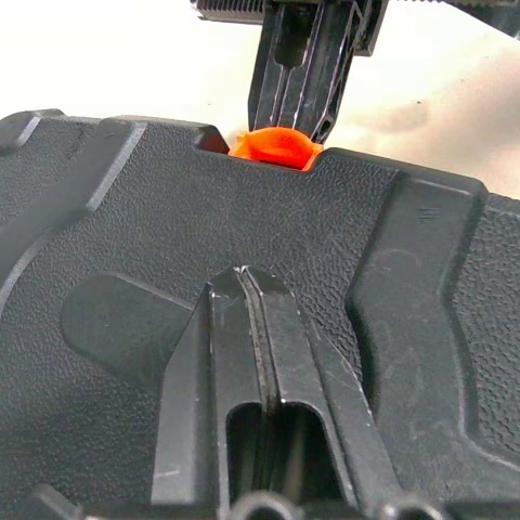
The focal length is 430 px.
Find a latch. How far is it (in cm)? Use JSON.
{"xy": [272, 146], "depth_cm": 14.4}
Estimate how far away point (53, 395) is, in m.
0.130
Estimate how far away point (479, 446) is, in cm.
9.4
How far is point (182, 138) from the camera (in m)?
0.157
